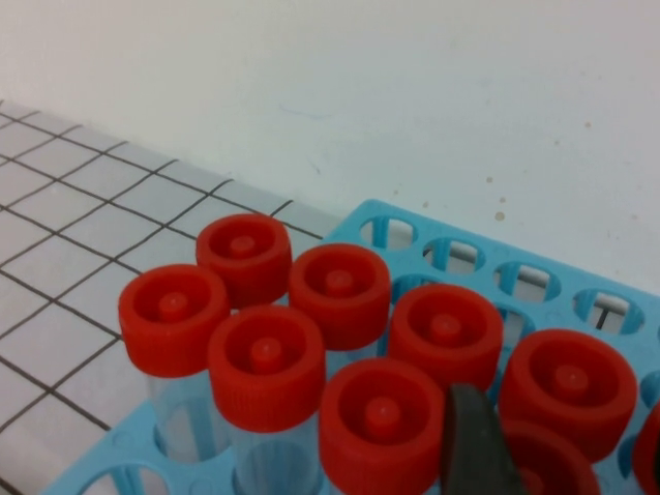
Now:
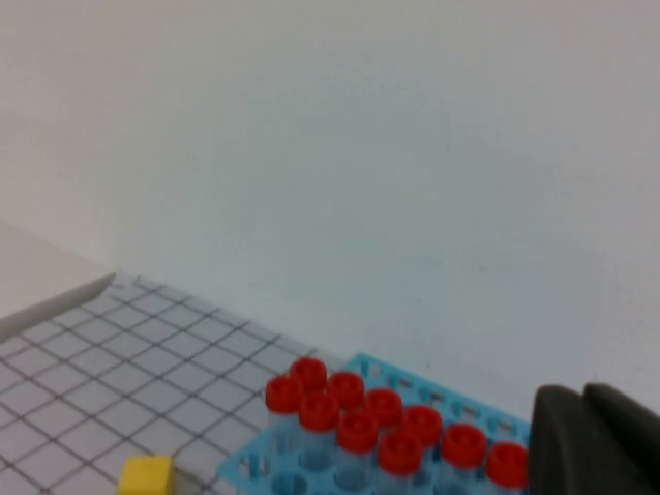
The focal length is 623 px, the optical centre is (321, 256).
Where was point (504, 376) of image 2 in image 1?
out of view
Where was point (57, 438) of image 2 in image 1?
out of view
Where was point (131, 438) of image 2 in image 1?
out of view
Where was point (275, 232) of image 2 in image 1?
out of view
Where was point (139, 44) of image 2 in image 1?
out of view
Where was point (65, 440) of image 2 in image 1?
out of view
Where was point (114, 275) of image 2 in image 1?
out of view
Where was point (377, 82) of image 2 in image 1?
out of view
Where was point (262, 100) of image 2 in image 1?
out of view
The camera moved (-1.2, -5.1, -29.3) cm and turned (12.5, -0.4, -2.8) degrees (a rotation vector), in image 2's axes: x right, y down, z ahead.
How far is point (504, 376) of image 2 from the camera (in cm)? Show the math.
Match in image 1: out of view, so can't triangulate
Depth ≈ 54.7 cm
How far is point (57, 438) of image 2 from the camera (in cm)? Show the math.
Match in image 1: out of view, so can't triangulate
Depth ≈ 53.7 cm
